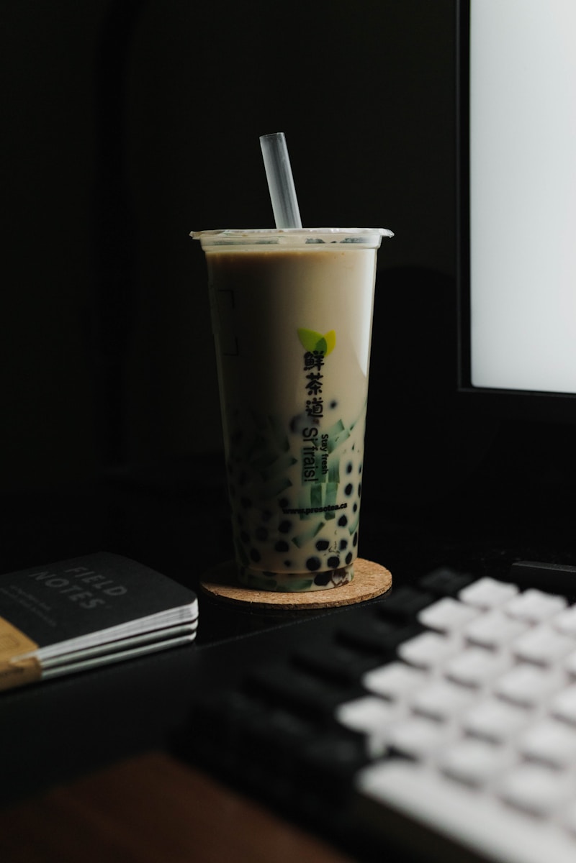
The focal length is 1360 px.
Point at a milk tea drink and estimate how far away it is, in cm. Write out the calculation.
Location: (294, 397)
Edge pixels: (291, 229), (296, 588)
Size in pixels = √((296 - 291)² + (588 - 229)²) = 359 px
Actual size ≈ 16.0 cm
Distance = focal length · actual size / size in pixels = 1360 · 16.0 / 359 = 60.6 cm
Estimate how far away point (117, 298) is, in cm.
82.8
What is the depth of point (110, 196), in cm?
82.1
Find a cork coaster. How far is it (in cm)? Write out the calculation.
Location: (304, 600)
Edge pixels: (204, 590), (390, 585)
Size in pixels = √((390 - 204)² + (590 - 585)²) = 186 px
Actual size ≈ 8.4 cm
Distance = focal length · actual size / size in pixels = 1360 · 8.4 / 186 = 61.4 cm
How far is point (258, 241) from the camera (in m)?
0.591
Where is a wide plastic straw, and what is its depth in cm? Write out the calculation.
Location: (280, 180)
Edge pixels: (271, 134), (289, 227)
Size in pixels = √((289 - 271)² + (227 - 134)²) = 95 px
Actual size ≈ 4.4 cm
Distance = focal length · actual size / size in pixels = 1360 · 4.4 / 95 = 63.0 cm
